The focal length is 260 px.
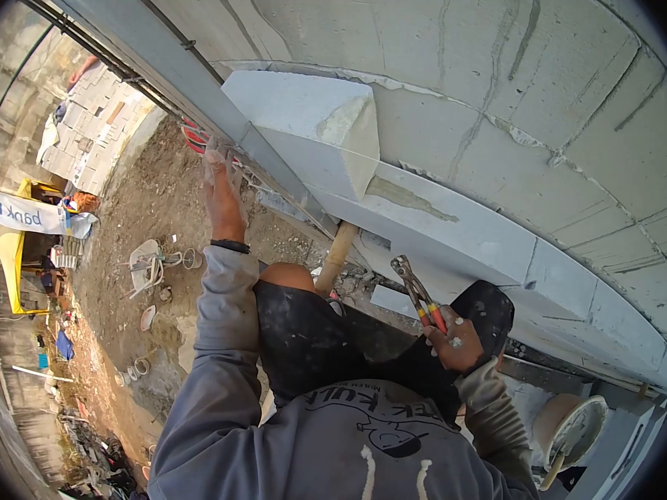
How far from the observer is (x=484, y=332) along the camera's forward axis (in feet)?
1.390

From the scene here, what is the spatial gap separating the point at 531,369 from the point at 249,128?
3.408 m

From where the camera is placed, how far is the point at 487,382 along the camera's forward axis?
0.285m

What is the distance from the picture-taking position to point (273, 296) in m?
0.360

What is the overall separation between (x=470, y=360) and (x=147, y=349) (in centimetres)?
469.5

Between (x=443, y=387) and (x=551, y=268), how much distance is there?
0.312m

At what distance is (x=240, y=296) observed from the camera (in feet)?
1.111

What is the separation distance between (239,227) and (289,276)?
0.336ft

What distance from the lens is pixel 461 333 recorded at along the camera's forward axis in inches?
13.39

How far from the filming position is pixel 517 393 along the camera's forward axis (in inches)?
21.73

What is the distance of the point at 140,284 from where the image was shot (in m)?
2.962

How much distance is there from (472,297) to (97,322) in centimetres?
637.1

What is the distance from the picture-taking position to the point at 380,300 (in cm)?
251.1

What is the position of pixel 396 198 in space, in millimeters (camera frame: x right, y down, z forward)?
(110, -89, 437)

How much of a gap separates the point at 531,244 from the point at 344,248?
553mm

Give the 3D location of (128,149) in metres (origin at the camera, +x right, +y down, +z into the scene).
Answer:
(-5.033, -2.449, 4.458)

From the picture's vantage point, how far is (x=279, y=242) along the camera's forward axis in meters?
3.061

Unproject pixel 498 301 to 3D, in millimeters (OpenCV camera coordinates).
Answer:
(344, 108, 447)
